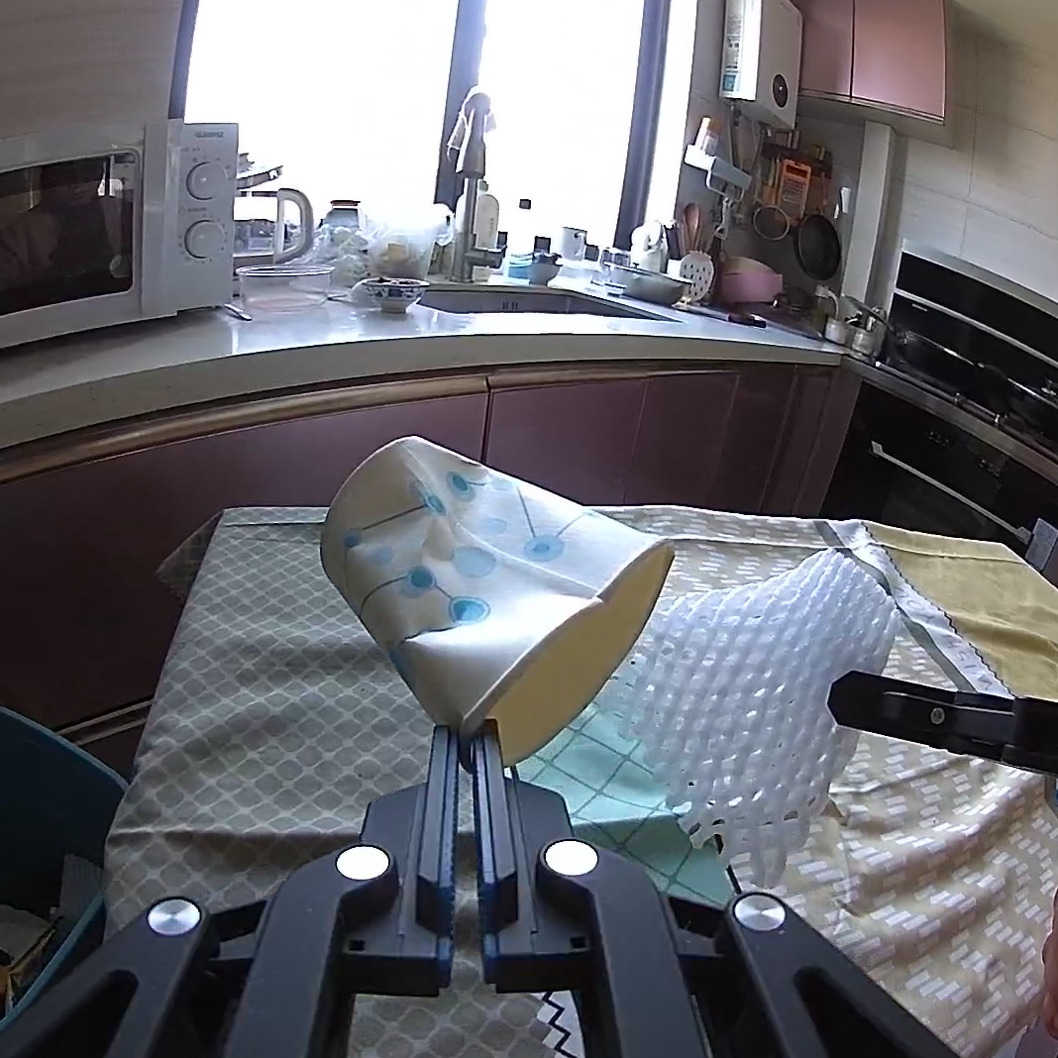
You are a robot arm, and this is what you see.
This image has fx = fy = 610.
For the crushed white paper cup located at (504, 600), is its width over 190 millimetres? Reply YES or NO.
NO

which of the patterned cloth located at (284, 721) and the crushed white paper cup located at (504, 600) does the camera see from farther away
patterned cloth

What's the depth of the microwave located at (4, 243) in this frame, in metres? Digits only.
0.428

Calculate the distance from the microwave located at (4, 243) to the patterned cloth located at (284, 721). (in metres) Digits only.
0.602

